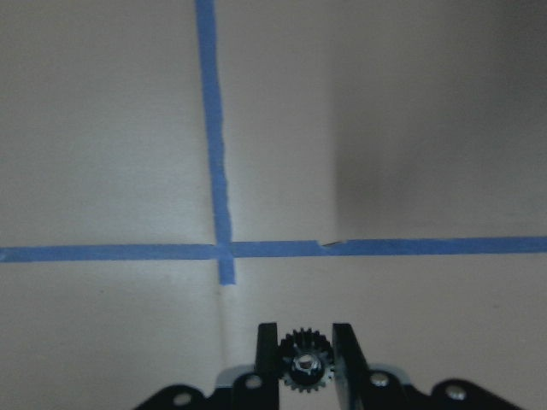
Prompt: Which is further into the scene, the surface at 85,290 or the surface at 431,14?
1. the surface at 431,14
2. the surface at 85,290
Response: 2.

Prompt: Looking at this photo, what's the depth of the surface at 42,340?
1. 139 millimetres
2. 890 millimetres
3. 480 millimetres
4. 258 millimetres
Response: 4.

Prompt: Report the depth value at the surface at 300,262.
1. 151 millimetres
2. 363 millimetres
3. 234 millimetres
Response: 3.

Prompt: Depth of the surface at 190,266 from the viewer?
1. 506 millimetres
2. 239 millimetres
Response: 2.

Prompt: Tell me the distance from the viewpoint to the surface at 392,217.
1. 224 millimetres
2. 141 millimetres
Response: 1.

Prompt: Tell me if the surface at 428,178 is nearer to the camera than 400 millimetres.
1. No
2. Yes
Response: 2.

